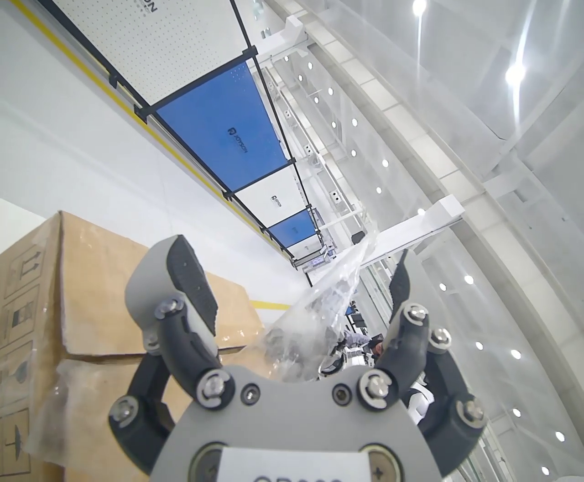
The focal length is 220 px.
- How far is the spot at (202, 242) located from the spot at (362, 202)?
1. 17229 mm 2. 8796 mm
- 2.
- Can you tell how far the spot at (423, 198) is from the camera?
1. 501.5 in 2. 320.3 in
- 2.
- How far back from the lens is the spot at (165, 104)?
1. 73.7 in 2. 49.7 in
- 1.
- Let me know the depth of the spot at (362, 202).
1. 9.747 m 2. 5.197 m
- 1.
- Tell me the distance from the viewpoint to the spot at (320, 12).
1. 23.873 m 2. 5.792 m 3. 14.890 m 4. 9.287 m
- 4.
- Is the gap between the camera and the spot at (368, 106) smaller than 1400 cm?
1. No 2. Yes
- 2.
